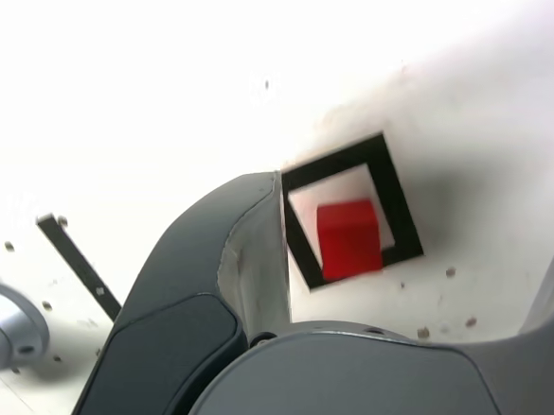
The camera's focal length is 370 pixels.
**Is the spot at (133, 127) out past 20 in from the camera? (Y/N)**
N

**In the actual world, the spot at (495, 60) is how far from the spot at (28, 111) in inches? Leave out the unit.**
13

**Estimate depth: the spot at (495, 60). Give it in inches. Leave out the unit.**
9

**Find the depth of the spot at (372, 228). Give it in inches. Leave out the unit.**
9

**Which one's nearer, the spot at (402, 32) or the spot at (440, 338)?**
spot at (402, 32)

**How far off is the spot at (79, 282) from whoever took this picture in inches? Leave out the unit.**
13

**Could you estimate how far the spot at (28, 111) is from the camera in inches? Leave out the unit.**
11

